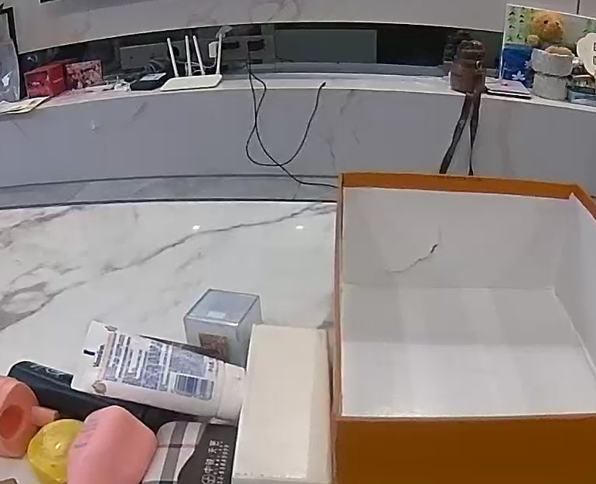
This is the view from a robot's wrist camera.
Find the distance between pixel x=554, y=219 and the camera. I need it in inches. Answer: Around 19.0 in.
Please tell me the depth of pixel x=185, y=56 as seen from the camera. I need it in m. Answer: Around 1.953 m.
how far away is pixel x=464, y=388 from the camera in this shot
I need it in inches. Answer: Around 16.1 in.
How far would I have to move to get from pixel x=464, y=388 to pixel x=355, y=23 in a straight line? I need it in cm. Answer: Around 170.6 cm.
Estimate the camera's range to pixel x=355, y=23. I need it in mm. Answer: Around 1882 mm.
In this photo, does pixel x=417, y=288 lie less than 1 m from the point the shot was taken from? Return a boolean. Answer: True
